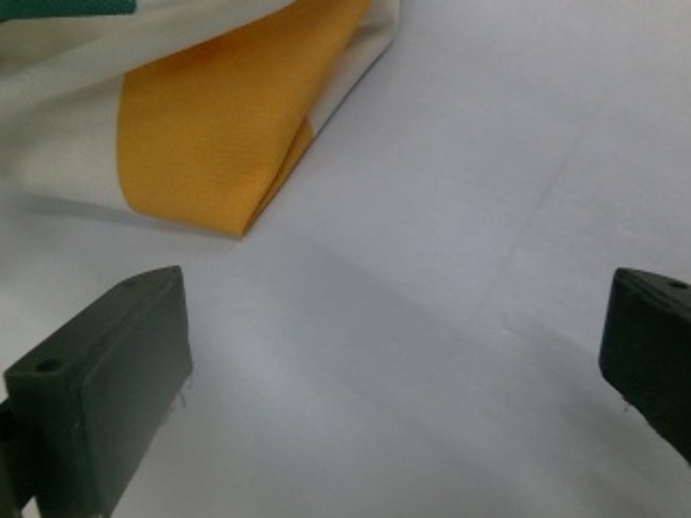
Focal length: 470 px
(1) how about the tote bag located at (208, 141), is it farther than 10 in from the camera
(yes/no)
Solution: No.
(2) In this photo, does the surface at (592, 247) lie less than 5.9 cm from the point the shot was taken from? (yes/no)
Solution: No.
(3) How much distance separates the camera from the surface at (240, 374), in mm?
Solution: Approx. 137 mm.
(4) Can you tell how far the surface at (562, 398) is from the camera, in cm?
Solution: Approx. 11.9 cm.
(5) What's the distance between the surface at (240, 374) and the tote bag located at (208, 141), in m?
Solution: Approx. 0.068 m.
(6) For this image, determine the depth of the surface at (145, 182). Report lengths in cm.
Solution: Approx. 14.1 cm.
